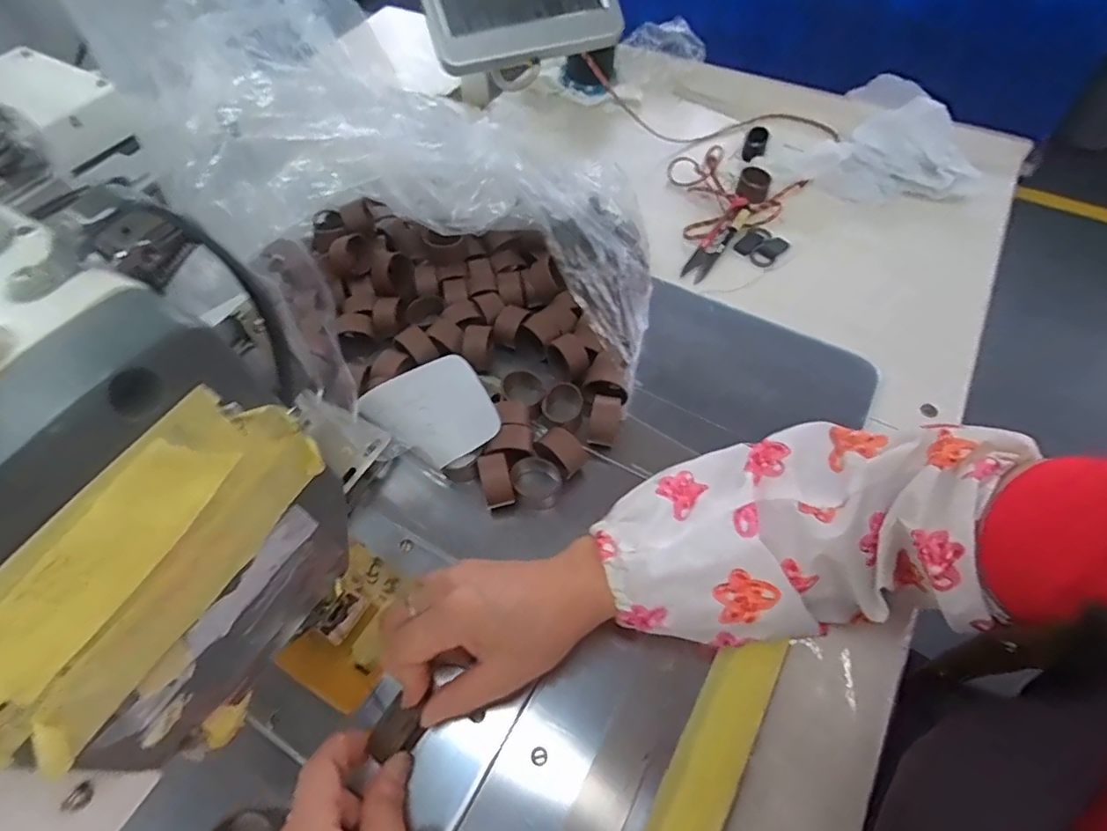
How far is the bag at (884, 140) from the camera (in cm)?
55.9
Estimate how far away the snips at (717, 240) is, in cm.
53.1
